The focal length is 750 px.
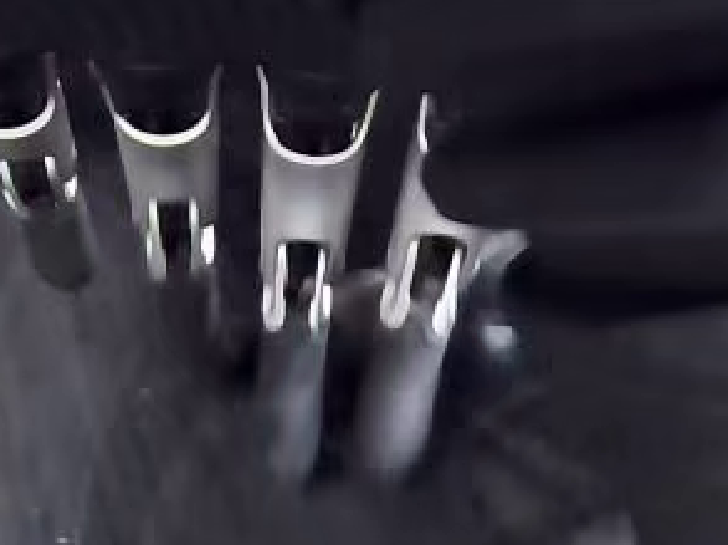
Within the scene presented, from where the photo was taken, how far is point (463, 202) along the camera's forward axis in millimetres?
71

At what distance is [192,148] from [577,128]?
9.6 centimetres

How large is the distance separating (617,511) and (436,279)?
2.55 inches

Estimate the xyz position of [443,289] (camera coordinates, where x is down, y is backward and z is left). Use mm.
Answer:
(4, -159, -16)

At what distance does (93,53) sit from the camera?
0.280ft

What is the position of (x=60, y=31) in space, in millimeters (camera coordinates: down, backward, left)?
(-25, -83, 32)

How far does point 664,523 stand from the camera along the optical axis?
0.07m

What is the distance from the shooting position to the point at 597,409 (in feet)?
0.22

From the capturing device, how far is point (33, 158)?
0.450 ft

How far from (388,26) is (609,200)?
2.3 centimetres

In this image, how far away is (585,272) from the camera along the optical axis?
2.52 inches

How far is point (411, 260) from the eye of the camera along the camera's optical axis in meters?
0.16

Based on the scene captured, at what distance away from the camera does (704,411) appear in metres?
0.06

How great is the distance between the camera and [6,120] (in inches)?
4.83

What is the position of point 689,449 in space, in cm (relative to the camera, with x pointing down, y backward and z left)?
(1.5, -6.3, -2.8)
